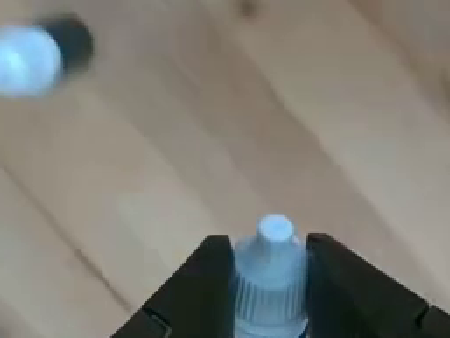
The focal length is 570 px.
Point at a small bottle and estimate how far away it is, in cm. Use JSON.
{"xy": [30, 55], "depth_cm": 14.6}
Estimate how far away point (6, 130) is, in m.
0.195
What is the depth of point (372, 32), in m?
0.166
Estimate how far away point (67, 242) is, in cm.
20.7
